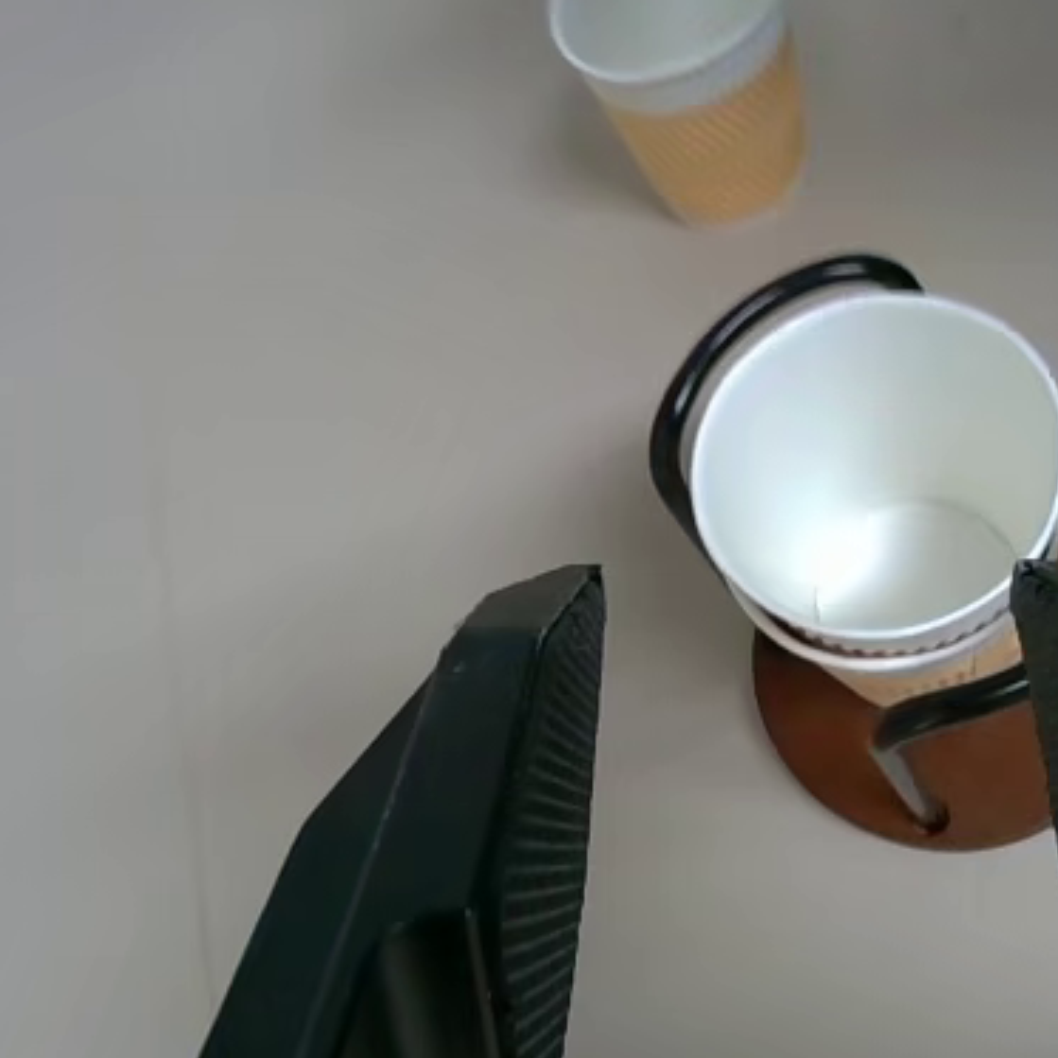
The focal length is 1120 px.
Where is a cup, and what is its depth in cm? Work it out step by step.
Location: (665, 4)
Opposite edges: (579, 72), (790, 44)
Apparent size = sqrt((790 - 579)^2 + (72 - 44)^2) = 213 px
True size ≈ 6.1 cm
Depth = focal length * true size / apparent size = 1120 * 6.1 / 213 = 32.1 cm
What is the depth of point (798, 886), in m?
0.301
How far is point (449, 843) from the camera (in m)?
0.063
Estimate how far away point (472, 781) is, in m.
0.067
